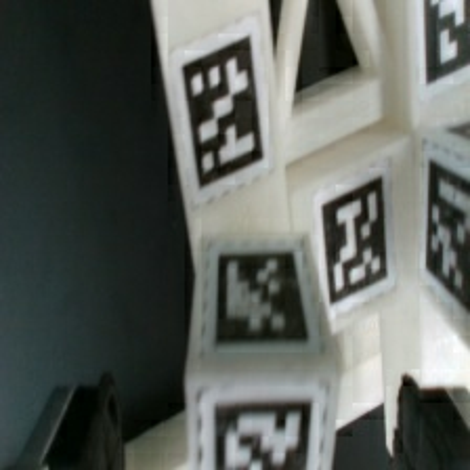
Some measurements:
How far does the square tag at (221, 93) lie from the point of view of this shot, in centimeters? 9 cm
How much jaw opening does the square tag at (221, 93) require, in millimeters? 25 mm
